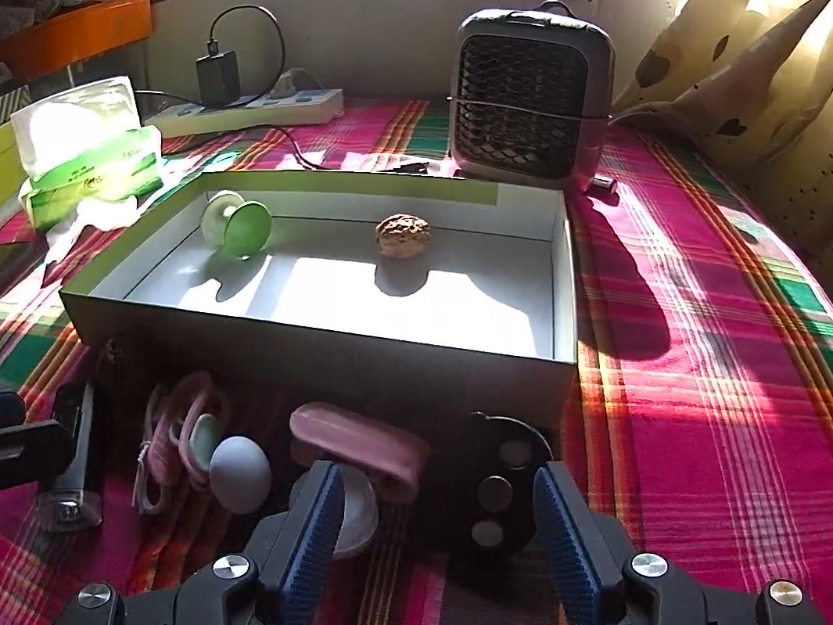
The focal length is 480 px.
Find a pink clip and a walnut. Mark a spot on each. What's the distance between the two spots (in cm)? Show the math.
Pink clip: pixel (360, 446), depth ≈ 15.0 cm
Walnut: pixel (403, 235), depth ≈ 24.7 cm
Gap in the image plane ≈ 9.2 cm
Depth gap = 24.7 - 15.0 = 9.7 cm
Total distance = √(gap in the image plane² + depth gap²) = √(9.2² + 9.7²) = 13.4 cm
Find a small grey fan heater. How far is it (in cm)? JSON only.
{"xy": [533, 98], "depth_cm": 29.0}
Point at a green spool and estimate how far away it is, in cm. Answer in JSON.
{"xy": [239, 227], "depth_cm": 25.2}
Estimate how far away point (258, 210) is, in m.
0.257
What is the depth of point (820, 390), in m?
0.196
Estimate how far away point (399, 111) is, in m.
0.514
